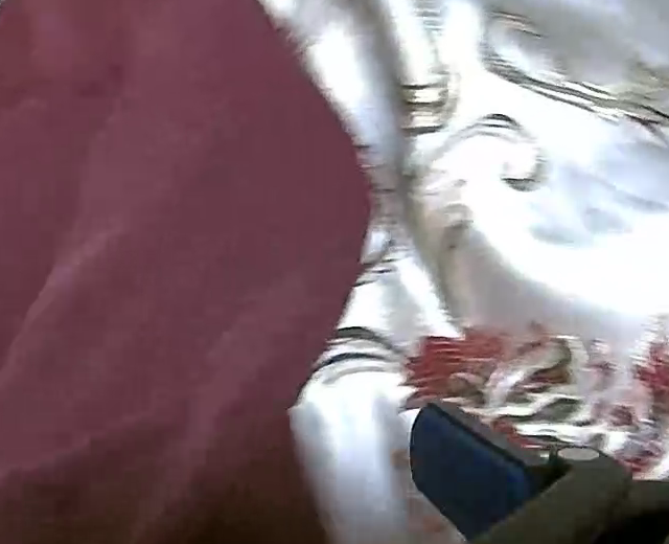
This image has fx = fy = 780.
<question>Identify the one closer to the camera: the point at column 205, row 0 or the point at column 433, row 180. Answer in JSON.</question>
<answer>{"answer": "point at column 433, row 180"}</answer>
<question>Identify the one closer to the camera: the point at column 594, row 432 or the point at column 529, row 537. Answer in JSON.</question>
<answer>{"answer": "point at column 529, row 537"}</answer>
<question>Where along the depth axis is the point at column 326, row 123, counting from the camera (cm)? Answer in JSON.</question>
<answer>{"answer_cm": 28.7}</answer>
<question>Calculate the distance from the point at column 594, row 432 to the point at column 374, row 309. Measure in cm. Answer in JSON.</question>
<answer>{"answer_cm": 9.0}</answer>
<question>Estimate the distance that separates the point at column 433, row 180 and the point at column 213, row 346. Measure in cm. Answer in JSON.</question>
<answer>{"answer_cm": 9.3}</answer>
